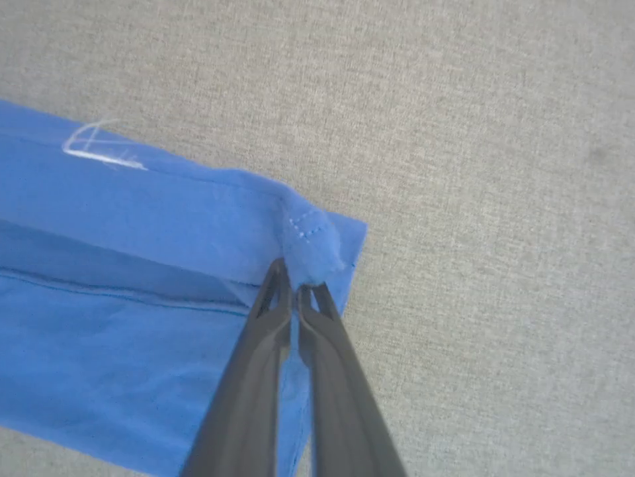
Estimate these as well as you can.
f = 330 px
[INFO] distance from camera to point <618, 411> (mm): 174
[INFO] distance from camera to point <246, 43> (mm): 158
[INFO] distance from camera to point <386, 267> (mm): 159
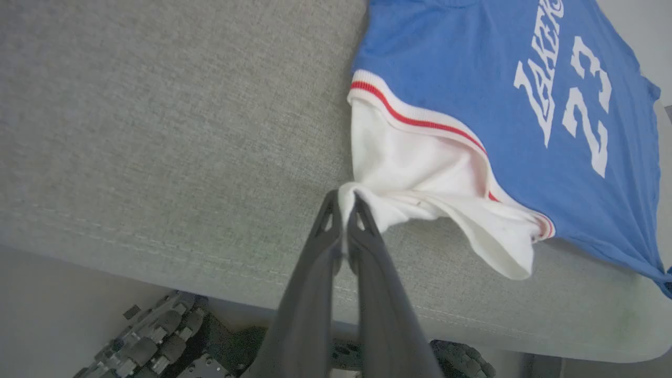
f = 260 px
[INFO] distance from camera to point <246, 102> (mm): 129
[INFO] distance from camera to point <427, 252> (mm): 175
[INFO] distance from camera to point <286, 97> (mm): 136
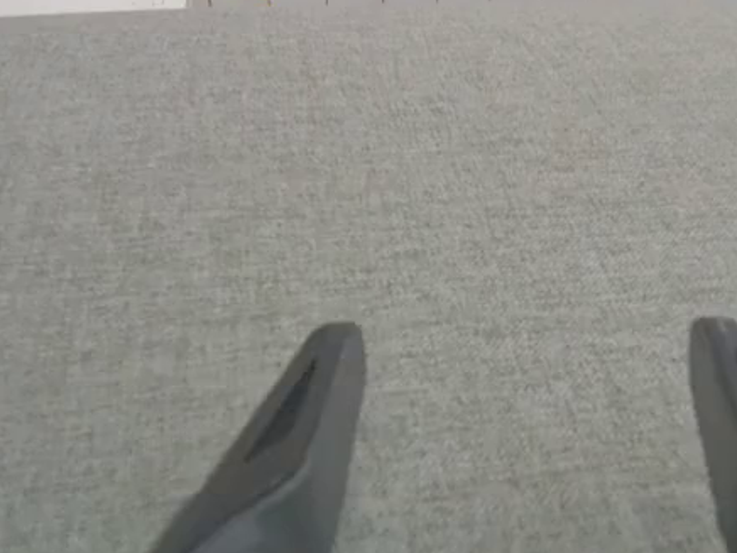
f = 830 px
[INFO] distance from camera to point <212, 175> (mm): 166
[INFO] distance from camera to point <692, 21> (mm): 221
[INFO] distance from camera to point <621, 60> (mm): 204
